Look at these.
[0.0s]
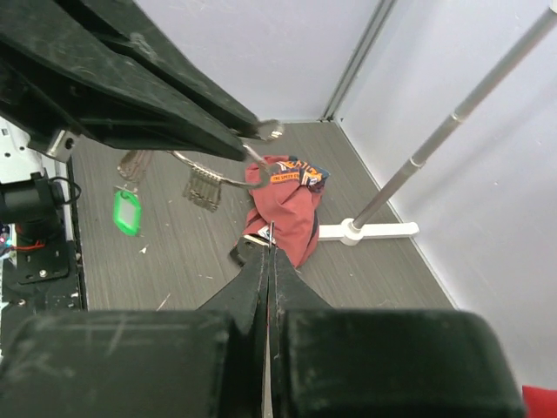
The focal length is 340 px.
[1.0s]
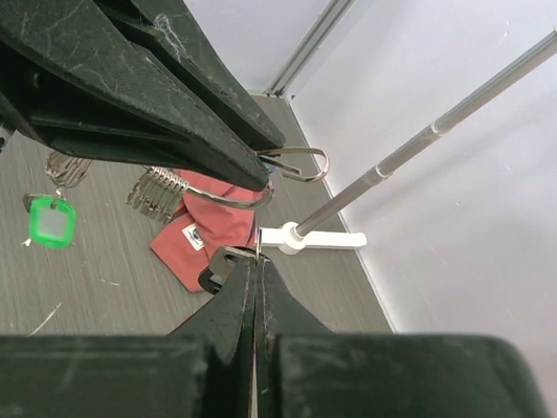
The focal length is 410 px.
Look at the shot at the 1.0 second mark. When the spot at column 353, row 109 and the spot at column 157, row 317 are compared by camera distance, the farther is the spot at column 353, row 109.
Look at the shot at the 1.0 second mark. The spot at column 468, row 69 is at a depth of 699 millimetres.
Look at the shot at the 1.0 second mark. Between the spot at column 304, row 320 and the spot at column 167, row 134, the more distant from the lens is the spot at column 167, row 134.
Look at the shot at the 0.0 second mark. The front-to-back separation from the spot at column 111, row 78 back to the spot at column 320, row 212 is 670 millimetres.
